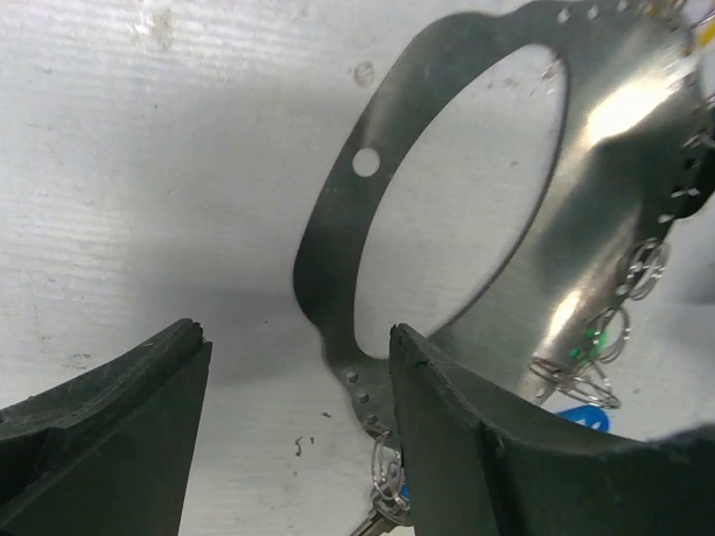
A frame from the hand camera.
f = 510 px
Tell which is farther away: the point at 237,343 or the point at 652,281.
Answer: the point at 652,281
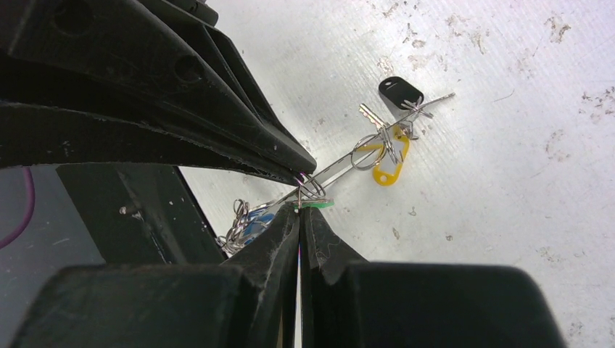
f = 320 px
Tell which is farther away: the point at 175,179 or the point at 38,56.
Answer: the point at 175,179
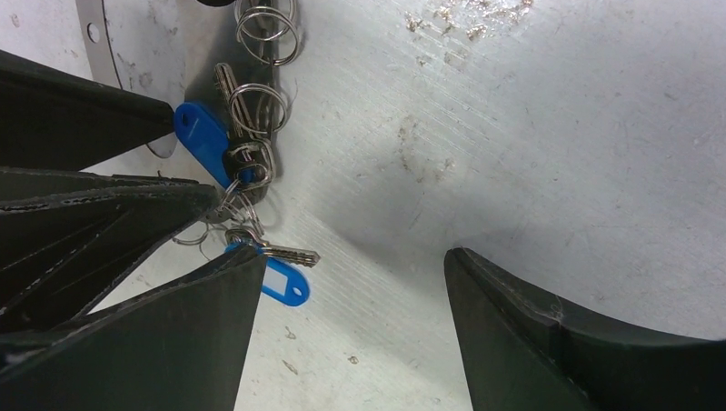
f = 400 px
Tell which is farther away: the point at 183,205 or the point at 1,207.
Answer: the point at 183,205
